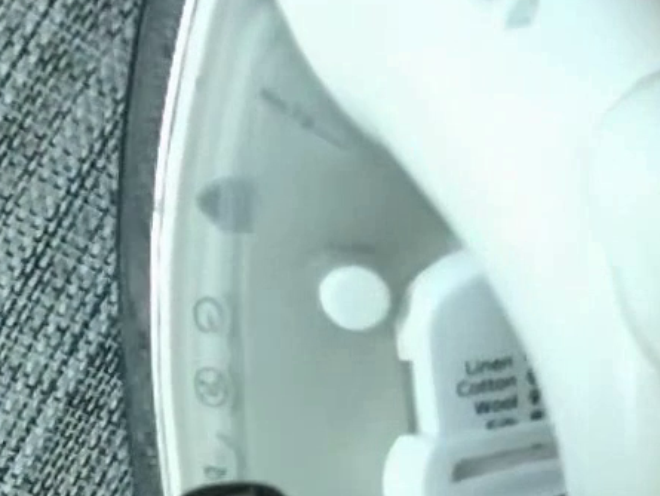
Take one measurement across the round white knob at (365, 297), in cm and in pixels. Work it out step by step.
Physical size ≈ 1.2 cm
Endpoints: (319, 297), (392, 297)
Size in the image = 392 − 319 = 73 px
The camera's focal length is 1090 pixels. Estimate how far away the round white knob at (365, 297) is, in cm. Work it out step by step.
Distance from the camera = focal length × physical size / size in the image = 1090 × 1.2 / 73 = 17.9 cm
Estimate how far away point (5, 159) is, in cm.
19.3
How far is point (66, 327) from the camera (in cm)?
20.2
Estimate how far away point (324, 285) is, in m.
0.174
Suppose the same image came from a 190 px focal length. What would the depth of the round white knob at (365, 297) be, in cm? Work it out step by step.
Distance from the camera = focal length × physical size / size in the image = 190 × 1.2 / 73 = 3.1 cm
